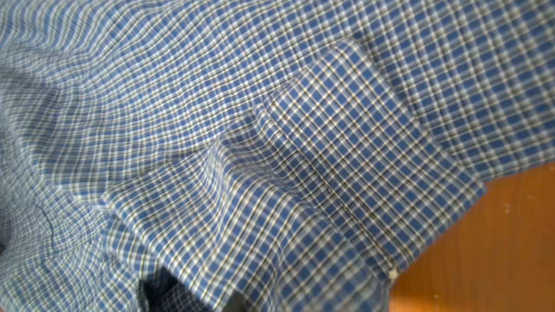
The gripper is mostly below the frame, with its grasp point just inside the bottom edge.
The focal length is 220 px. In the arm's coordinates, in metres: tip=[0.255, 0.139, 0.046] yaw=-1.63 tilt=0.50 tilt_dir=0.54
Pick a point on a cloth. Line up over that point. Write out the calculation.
Cloth: at (252, 143)
Spot straight below the gripper: (303, 267)
Offset right in the image ≈ -0.028 m
Offset up in the image ≈ 0.068 m
Image right, in the arm's axes = (cos(yaw), sin(yaw)) = (cos(-1.63), sin(-1.63)) = (-0.059, -0.998)
Image up, in the arm's axes = (-sin(yaw), cos(yaw)) = (0.998, -0.059)
Move = offset right × image right + offset up × image up = -0.028 × (-0.059, -0.998) + 0.068 × (0.998, -0.059) = (0.070, 0.024) m
New position = tip + move = (0.255, 0.139) + (0.070, 0.024) = (0.325, 0.163) m
Distance to move = √(0.070² + 0.024²) = 0.074 m
Lined up already (within 0.02 m)? 0.074 ≥ 0.02, so no
